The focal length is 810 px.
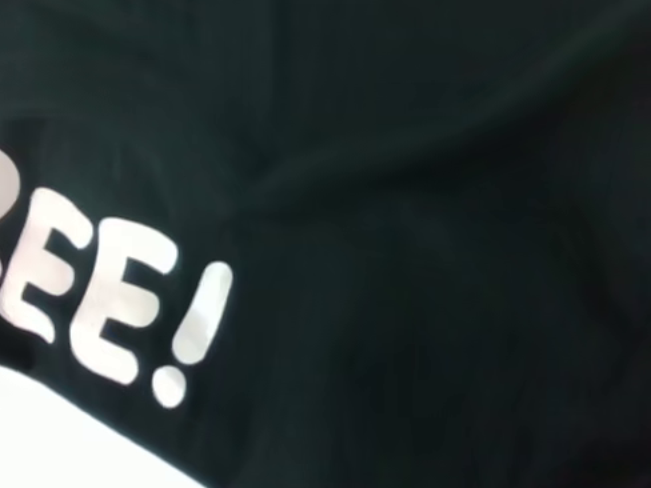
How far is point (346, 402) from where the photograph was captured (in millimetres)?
280

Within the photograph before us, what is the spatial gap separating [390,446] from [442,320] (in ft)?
0.156

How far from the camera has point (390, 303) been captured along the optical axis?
27.6 centimetres

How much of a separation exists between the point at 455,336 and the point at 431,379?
0.017 metres

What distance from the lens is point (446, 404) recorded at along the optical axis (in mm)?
278

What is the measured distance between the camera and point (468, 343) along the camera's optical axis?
0.903 feet

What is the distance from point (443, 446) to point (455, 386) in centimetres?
2.2

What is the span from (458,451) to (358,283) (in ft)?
0.223

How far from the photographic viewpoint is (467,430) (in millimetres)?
279

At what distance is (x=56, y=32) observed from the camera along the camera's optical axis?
32.7 centimetres

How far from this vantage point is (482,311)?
0.900 ft

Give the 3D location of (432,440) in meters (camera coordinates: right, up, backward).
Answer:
(0.037, -0.068, -0.280)

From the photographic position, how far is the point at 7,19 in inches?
13.35

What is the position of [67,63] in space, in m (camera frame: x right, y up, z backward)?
(-0.104, 0.073, -0.326)
